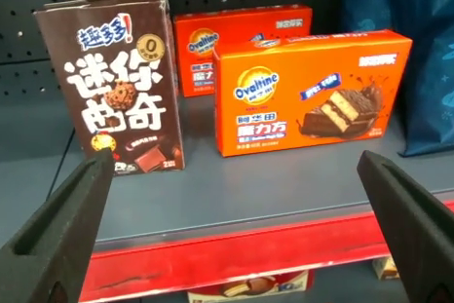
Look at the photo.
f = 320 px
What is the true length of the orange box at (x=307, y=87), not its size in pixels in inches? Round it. around 7 inches
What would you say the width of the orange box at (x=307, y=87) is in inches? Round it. Something like 4 inches.
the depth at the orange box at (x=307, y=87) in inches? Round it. Roughly 11 inches.
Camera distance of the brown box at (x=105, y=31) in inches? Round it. Roughly 9 inches from the viewpoint.
